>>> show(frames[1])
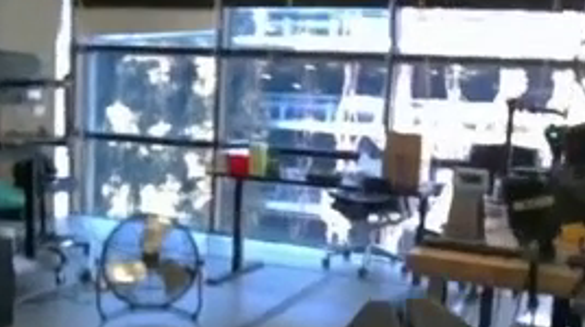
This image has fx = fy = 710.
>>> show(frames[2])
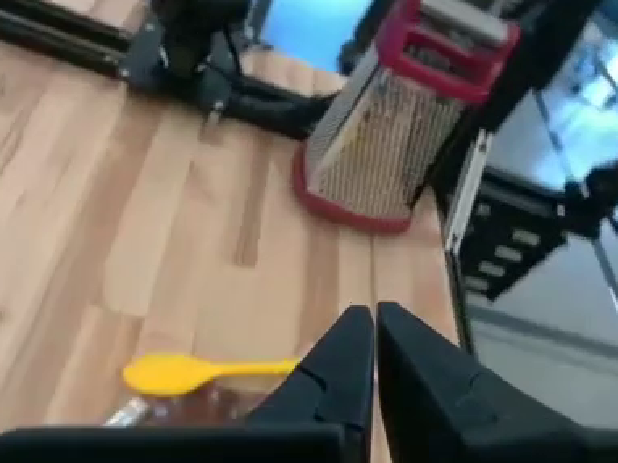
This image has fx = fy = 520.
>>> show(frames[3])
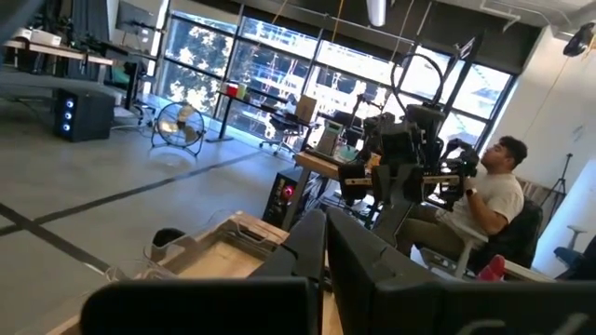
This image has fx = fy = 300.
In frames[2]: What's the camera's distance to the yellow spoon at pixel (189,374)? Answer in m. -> 0.41 m.
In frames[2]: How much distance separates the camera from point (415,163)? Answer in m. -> 0.57 m.
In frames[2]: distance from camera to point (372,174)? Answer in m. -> 0.57 m.
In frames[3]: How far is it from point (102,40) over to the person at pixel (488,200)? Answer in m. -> 4.12 m.
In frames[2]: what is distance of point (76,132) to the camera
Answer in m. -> 0.54 m.
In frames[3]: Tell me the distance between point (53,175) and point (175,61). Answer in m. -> 3.17 m.
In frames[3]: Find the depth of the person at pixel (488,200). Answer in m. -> 1.87 m.
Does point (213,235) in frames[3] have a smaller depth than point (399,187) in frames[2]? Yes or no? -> No.
